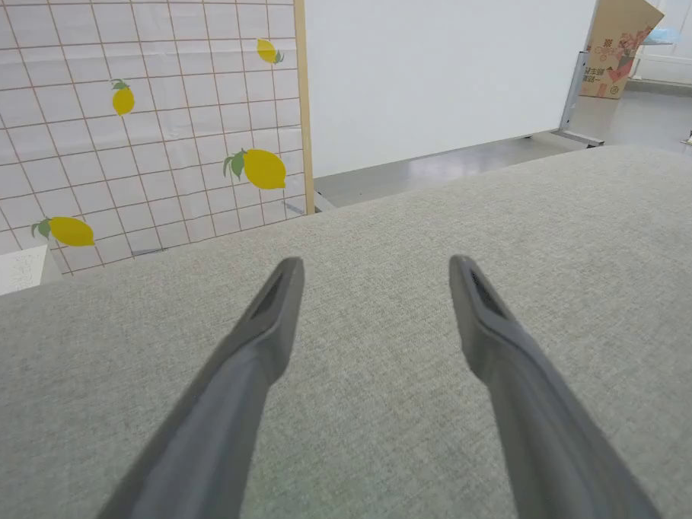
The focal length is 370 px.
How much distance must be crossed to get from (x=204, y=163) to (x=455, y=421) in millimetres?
649

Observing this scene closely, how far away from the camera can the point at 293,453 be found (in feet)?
0.39

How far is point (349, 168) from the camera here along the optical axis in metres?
1.03

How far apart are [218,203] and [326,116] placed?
0.38 m

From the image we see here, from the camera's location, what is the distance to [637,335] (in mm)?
159

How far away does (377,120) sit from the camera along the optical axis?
987mm

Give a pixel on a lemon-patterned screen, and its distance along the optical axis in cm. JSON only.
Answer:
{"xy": [103, 119], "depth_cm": 55.5}

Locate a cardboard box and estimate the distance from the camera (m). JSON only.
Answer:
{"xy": [617, 45], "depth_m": 2.066}

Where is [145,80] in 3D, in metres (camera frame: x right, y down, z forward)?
(-0.306, -0.274, 0.553)

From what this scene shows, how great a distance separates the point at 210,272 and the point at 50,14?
0.52 m

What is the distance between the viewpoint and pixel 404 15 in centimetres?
86.6

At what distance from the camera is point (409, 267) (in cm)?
20.5

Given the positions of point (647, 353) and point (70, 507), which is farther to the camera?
point (647, 353)

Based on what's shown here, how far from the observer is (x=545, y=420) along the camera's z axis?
6.2 cm

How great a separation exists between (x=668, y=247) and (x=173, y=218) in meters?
0.70

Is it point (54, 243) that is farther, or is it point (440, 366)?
point (54, 243)

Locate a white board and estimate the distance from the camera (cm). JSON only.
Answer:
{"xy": [446, 65], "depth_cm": 100.0}

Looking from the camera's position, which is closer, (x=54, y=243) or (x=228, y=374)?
(x=228, y=374)

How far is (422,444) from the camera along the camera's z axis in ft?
0.40

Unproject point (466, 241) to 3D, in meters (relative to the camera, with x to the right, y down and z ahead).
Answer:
(0.075, -0.012, 0.228)
